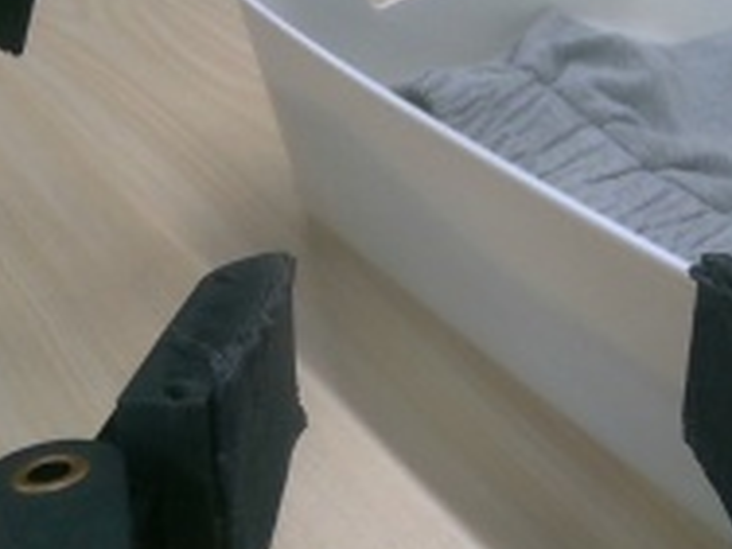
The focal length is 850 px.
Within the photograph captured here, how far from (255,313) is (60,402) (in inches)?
8.34

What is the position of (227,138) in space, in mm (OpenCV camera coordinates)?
(-57, -57, 357)

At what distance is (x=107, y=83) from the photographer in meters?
0.402

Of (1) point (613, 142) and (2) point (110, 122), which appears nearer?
(1) point (613, 142)

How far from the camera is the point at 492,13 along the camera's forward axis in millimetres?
346

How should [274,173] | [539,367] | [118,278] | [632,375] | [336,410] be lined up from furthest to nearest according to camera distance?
[274,173] → [118,278] → [336,410] → [539,367] → [632,375]

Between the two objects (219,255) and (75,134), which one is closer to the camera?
(219,255)

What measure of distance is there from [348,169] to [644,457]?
0.374 ft

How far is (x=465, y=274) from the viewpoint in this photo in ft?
0.736

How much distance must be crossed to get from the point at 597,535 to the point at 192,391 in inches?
6.93

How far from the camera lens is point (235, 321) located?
0.074 meters

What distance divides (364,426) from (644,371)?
0.305 feet

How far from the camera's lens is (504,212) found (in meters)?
0.182

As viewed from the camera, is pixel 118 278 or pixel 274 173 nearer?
pixel 118 278

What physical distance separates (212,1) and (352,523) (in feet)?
1.045

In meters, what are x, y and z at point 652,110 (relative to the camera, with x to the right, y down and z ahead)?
(0.092, -0.052, 0.264)

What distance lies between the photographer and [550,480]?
225 millimetres

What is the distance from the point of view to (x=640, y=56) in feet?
0.870

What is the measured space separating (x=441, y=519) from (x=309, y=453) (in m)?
0.043

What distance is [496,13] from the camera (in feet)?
1.143

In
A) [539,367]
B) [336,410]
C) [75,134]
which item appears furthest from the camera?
[75,134]

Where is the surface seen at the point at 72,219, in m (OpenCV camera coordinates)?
(-0.113, -0.021, 0.332)

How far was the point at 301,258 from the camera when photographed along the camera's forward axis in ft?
0.981
